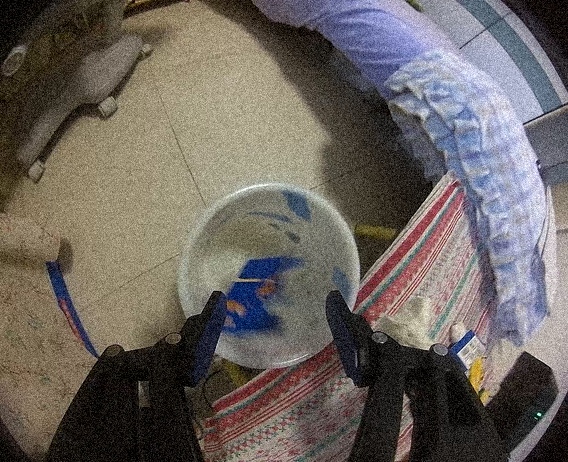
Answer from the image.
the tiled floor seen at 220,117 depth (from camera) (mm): 503
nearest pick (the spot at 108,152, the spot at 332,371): spot at 332,371
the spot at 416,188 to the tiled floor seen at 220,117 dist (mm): 710
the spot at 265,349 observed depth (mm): 216
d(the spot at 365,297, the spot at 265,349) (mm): 126
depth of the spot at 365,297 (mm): 228
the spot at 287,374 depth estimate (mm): 209
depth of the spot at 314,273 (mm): 287
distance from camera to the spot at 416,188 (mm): 682
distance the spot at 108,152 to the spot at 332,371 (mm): 665
